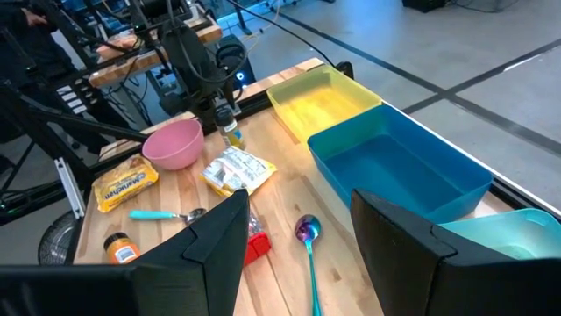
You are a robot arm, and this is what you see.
**Estimate the camera's range to pixel [131, 101].**
1.75 meters

**Taking pixel [229, 232] as the closer one, how much farther is pixel [56, 89]?**
1.49 meters

**Can you tell how far pixel [401, 64] is from the camera?**
2.41 meters

**At what distance from the camera does pixel [492, 290] appear?**
0.05 meters

**Say the depth of pixel [111, 83].**
1.59 meters

**Need depth of pixel [256, 61] from the camera.**
3.28 meters

